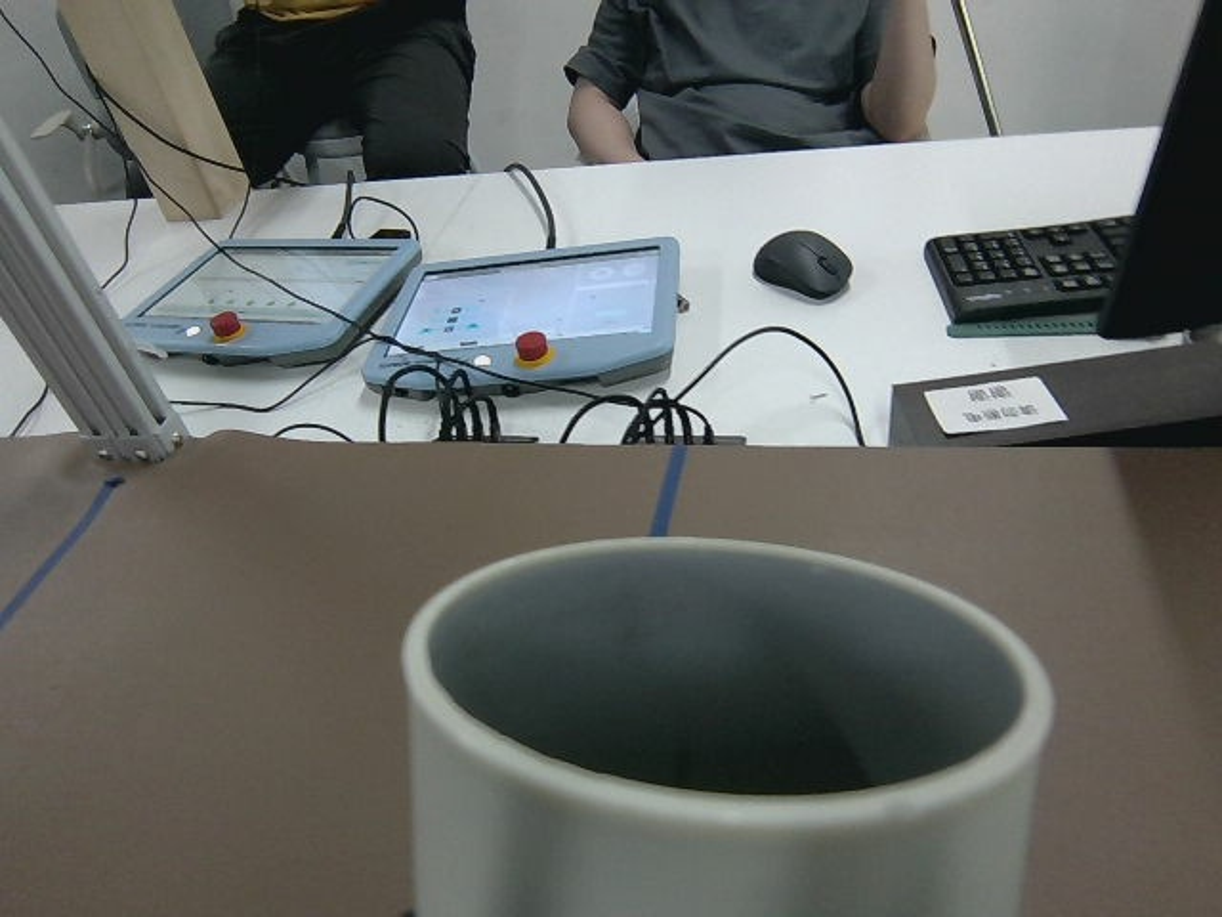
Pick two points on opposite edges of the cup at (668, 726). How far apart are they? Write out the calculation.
Physical span ≈ 7.6 cm
Edge pixels: (411, 726), (1049, 726)
Span in the image = 1049 - 411 = 638 px
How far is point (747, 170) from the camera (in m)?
1.104
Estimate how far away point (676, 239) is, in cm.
93.0
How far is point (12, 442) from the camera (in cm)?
69.9
